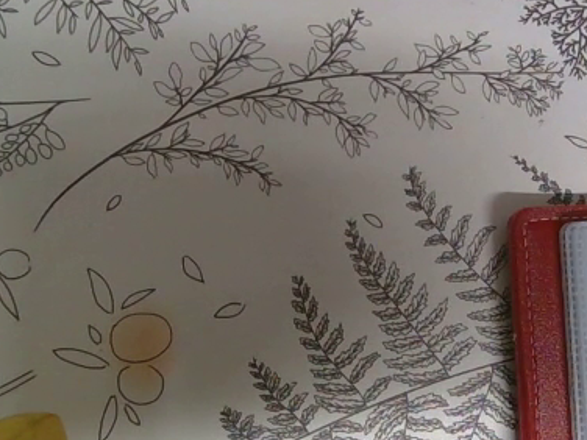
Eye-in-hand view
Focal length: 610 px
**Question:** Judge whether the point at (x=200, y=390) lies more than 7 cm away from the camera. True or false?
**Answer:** True.

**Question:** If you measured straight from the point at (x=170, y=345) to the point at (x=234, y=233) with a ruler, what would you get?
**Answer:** 2.8 cm.

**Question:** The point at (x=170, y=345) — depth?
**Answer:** 13.7 cm.

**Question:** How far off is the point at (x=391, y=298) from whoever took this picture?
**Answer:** 14.4 cm.

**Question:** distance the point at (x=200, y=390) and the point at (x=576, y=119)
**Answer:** 11.5 cm.

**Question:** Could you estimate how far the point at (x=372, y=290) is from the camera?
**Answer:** 14.3 cm.

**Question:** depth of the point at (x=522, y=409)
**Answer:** 14.4 cm.

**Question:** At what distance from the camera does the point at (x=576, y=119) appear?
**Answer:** 15.2 cm.

